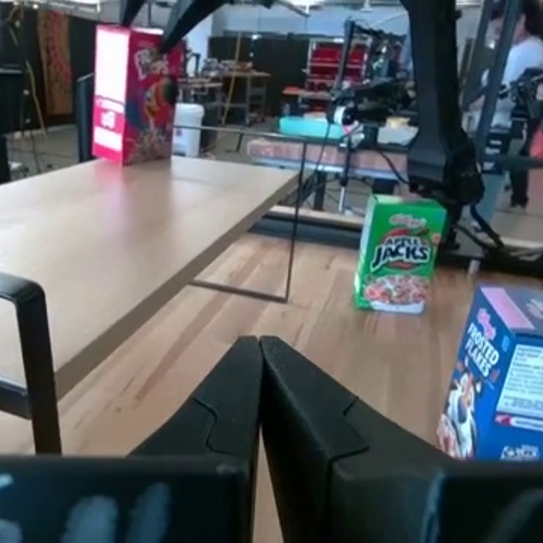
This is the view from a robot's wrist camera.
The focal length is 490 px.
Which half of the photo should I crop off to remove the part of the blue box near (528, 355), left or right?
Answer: Right
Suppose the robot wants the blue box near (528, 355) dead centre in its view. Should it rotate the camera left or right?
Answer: Right
